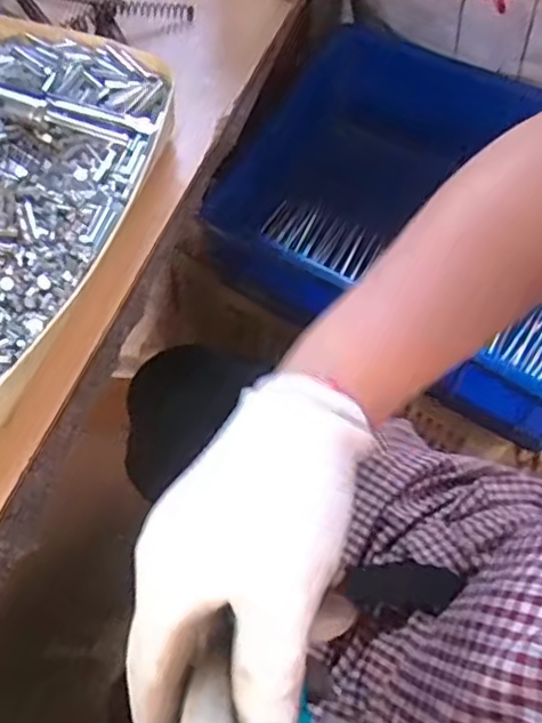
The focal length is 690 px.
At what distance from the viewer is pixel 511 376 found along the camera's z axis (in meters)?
0.630

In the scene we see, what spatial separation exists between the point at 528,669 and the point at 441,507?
0.264 m

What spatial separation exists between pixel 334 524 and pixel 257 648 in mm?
49

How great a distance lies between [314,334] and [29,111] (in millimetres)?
269

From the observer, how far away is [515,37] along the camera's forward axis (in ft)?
2.442

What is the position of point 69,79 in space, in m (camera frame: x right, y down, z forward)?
(-0.144, -0.199, 0.470)

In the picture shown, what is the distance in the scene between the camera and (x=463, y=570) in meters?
0.442

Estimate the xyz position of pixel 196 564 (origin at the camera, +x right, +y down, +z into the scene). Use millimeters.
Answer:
(-29, 74, 254)

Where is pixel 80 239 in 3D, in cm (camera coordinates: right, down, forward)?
(-11.5, -7.3, 40.0)

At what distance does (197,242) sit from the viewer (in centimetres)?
84.8

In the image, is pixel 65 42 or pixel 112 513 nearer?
pixel 65 42

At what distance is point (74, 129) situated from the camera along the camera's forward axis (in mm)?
438

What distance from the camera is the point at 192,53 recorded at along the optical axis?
58.2 cm

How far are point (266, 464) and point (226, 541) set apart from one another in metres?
0.031

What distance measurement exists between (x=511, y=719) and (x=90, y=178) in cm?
35.3

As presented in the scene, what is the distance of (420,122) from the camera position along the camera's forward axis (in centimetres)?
84.1

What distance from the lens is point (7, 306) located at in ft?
1.206

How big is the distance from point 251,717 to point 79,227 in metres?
0.282

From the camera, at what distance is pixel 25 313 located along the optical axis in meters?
0.366
